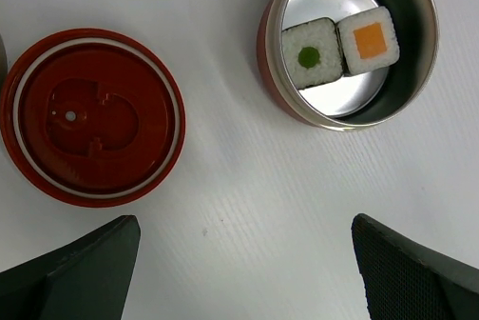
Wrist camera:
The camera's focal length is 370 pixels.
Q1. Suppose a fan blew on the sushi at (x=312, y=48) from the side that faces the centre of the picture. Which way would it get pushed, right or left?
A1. Right.

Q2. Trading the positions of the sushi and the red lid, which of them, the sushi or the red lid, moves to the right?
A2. The red lid.

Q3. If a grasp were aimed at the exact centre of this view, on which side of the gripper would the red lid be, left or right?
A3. Left.

